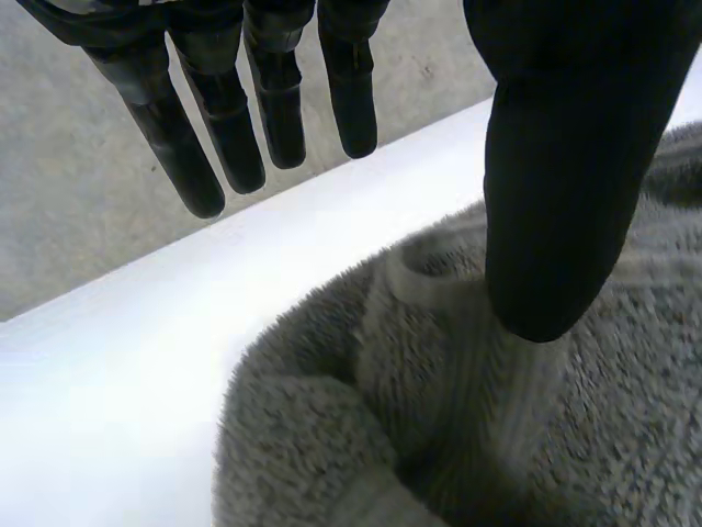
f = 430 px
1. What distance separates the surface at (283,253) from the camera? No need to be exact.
Close to 43 cm.
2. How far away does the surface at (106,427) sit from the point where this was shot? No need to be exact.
Around 29 cm.
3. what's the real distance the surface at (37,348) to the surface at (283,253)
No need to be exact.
It's about 26 cm.
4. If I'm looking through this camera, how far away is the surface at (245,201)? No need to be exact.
The surface at (245,201) sits about 62 cm away.
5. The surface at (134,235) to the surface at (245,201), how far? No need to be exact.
Estimated: 16 cm.
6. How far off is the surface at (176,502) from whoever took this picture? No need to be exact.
Roughly 23 cm.
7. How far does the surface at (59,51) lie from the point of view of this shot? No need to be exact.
Roughly 49 cm from the viewpoint.
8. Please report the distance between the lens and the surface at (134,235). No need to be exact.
Maybe 58 cm.
